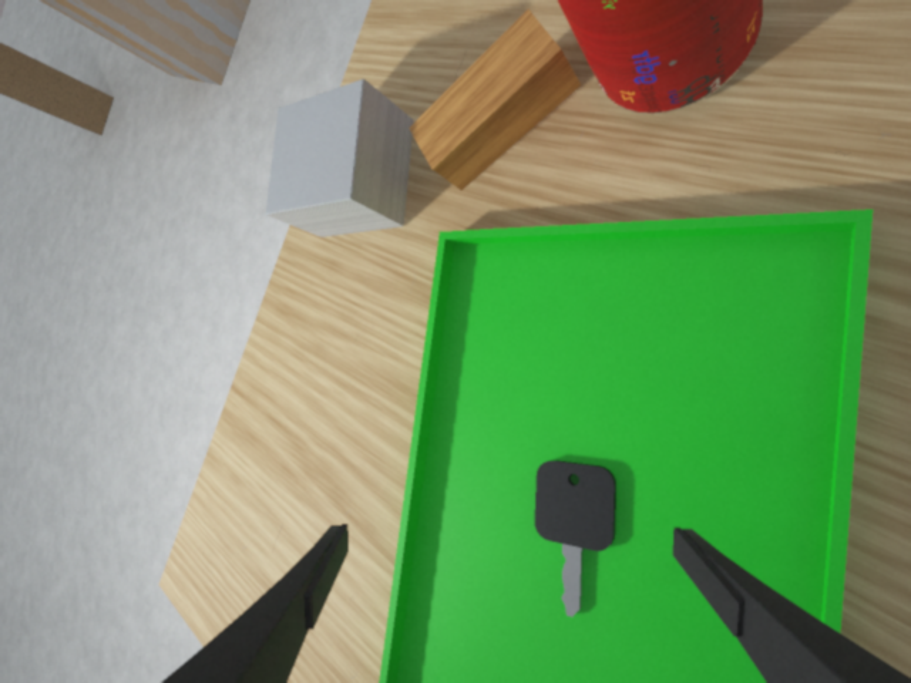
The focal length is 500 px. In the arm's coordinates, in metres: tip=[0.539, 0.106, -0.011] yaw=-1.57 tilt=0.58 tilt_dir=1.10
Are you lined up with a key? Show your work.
Key: pixel (575, 517)
Spot straight below the gripper: (576, 506)
Offset right in the picture ≈ 0.000 m
Offset up in the picture ≈ -0.003 m
Picture right, in the arm's axes = (cos(yaw), sin(yaw)) = (cos(-1.57), sin(-1.57)) = (0.001, -1.000)
Picture up, in the arm's axes = (-sin(yaw), cos(yaw)) = (1.000, 0.001)
Move = offset right · picture right + offset up · picture up = 0.000 · (0.001, -1.000) + (-0.003) · (1.000, 0.001) = (-0.003, 0.000) m
New position = tip + move = (0.539, 0.106) + (-0.003, 0.000) = (0.536, 0.106) m
Length of the move = √((-0.003)² + 0.000²) = 0.003 m
Lined up (within 0.02 m)? 0.003 < 0.02, so yes
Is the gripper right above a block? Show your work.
Block: pixel (496, 103)
Spot straight below the gripper: (576, 506)
Offset right in the picture ≈ -0.021 m
Offset up in the picture ≈ 0.145 m
Picture right, in the arm's axes = (cos(yaw), sin(yaw)) = (cos(-1.57), sin(-1.57)) = (0.001, -1.000)
Picture up, in the arm's axes = (-sin(yaw), cos(yaw)) = (1.000, 0.001)
Move = offset right · picture right + offset up · picture up = -0.021 · (0.001, -1.000) + 0.145 · (1.000, 0.001) = (0.145, 0.021) m
New position = tip + move = (0.539, 0.106) + (0.145, 0.021) = (0.684, 0.127) m
Length of the move = √(0.145² + 0.021²) = 0.147 m
Lined up (within 0.02 m)? 0.147 ≥ 0.02, so no
